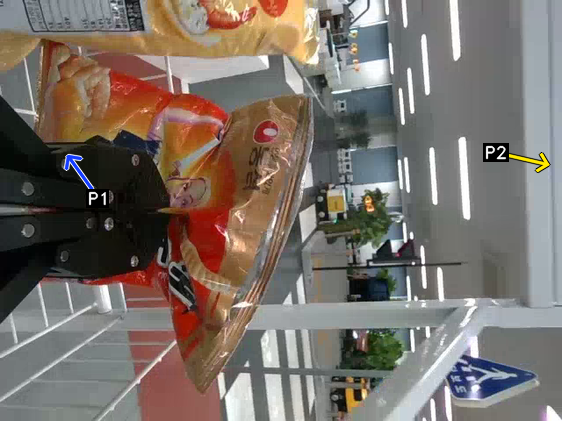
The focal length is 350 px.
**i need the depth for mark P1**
4.5 in

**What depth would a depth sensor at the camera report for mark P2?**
8.6 in

